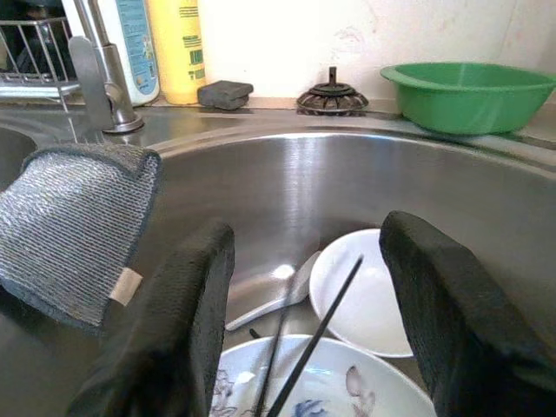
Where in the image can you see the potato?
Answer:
Potato not found.
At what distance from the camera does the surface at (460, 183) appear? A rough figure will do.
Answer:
About 30 cm.
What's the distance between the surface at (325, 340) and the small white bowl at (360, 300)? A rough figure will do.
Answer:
About 6 cm.
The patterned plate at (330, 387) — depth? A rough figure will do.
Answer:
About 27 cm.
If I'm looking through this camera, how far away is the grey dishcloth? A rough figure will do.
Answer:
About 22 cm.
